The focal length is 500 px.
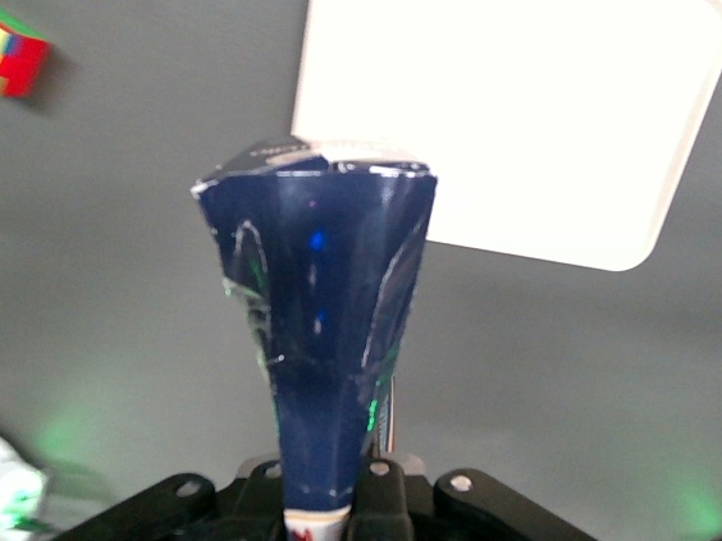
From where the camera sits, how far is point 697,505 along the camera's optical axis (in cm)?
65.8

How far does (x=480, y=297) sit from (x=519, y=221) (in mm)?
90

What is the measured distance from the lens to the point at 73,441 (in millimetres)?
600

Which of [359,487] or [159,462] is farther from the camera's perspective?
[159,462]

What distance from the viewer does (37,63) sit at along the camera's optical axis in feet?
1.407

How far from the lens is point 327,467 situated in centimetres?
9.2

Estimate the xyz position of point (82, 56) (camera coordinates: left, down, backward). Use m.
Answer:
(0.242, -0.186, -0.431)

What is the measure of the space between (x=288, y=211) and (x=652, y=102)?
0.496 meters

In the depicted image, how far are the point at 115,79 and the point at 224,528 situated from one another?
0.453 metres

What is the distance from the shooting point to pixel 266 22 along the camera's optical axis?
0.422 meters

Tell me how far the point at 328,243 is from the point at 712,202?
55.8cm

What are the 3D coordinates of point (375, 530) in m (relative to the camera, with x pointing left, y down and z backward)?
(-0.003, 0.046, -0.089)

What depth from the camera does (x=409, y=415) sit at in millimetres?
587

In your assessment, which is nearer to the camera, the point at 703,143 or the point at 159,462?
the point at 703,143

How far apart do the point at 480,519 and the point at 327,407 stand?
40 millimetres

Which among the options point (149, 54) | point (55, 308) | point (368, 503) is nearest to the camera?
point (368, 503)

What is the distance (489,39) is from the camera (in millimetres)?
429

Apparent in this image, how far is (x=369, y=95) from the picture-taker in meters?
0.443

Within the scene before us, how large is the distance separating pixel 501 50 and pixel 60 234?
458 millimetres

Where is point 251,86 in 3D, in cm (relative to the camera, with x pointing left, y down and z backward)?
(9.7, -16.4, -43.9)

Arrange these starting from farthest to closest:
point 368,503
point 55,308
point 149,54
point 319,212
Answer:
point 55,308
point 149,54
point 368,503
point 319,212

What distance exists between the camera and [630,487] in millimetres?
643

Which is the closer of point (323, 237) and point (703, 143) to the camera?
point (323, 237)
